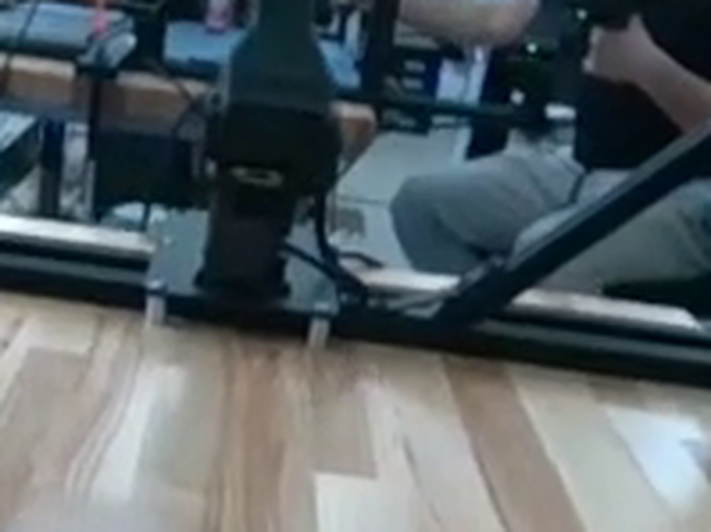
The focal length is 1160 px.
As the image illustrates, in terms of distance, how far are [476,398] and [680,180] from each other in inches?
7.52

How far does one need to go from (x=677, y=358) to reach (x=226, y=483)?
0.385 metres

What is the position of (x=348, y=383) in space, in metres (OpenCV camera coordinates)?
(-0.005, 0.072, 0.701)

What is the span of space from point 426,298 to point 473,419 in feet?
0.410

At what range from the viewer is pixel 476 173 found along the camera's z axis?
2.355 metres

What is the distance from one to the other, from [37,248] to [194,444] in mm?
272

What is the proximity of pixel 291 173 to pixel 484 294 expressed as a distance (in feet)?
0.499

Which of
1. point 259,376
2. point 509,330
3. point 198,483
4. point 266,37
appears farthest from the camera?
point 509,330

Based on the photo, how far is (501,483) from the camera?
60.4cm

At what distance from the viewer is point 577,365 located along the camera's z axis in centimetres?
80.1

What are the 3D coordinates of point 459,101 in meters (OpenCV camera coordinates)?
(0.170, -0.275, 2.056)

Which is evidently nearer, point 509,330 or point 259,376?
point 259,376

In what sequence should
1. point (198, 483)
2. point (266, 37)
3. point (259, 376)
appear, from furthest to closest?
point (266, 37) → point (259, 376) → point (198, 483)

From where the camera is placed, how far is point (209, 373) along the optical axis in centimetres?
68.1

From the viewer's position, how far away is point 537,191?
230.2 centimetres

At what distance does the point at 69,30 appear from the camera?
206.2cm

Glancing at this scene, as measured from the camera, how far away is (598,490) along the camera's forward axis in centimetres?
61.6

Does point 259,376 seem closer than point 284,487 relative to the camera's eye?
No

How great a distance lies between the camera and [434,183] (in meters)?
2.388

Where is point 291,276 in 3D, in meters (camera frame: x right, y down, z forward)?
(-0.045, 0.008, 0.795)

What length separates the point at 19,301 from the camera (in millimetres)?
742

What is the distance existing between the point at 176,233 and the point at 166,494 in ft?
1.163
